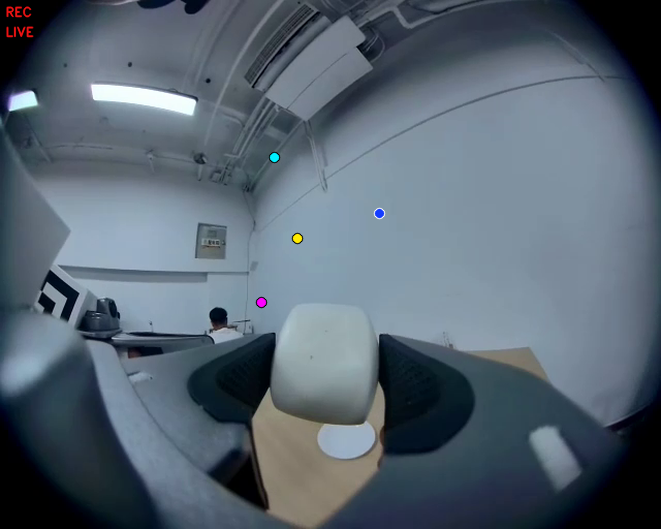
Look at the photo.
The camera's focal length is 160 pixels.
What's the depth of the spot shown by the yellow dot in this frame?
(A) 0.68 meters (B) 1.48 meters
(B) 1.48 meters
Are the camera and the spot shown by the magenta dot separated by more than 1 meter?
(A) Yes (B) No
(A) Yes
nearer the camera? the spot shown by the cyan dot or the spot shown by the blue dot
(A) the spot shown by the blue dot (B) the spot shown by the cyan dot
(A) the spot shown by the blue dot
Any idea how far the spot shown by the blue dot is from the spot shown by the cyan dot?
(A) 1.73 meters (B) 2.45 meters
(A) 1.73 meters
